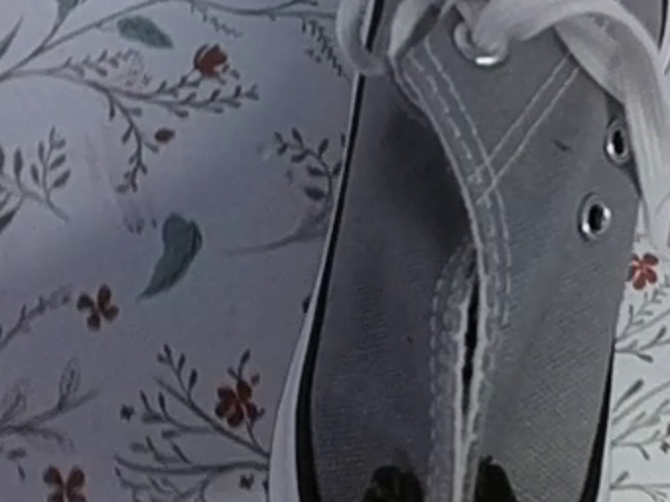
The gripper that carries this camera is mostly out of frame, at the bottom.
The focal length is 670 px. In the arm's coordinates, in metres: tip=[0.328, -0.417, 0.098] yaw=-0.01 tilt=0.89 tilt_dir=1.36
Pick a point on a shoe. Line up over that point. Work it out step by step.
Shoe: at (507, 40)
Spot straight below the gripper: (363, 467)
Error right in the image ≈ 0.009 m
Error up in the image ≈ 0.073 m
Image right, in the arm's axes = (cos(yaw), sin(yaw)) = (cos(-0.01), sin(-0.01)) = (1.000, -0.010)
Image up, in the arm's axes = (-sin(yaw), cos(yaw)) = (0.010, 1.000)
Move = error right * image right + error up * image up = 0.009 * (1.000, -0.010) + 0.073 * (0.010, 1.000) = (0.010, 0.073) m
New position = tip + move = (0.328, -0.417) + (0.010, 0.073) = (0.338, -0.344) m
Distance to move = sqrt(0.010^2 + 0.073^2) = 0.074 m
Lined up to begin with (within 0.02 m)? 0.074 >= 0.02, so no
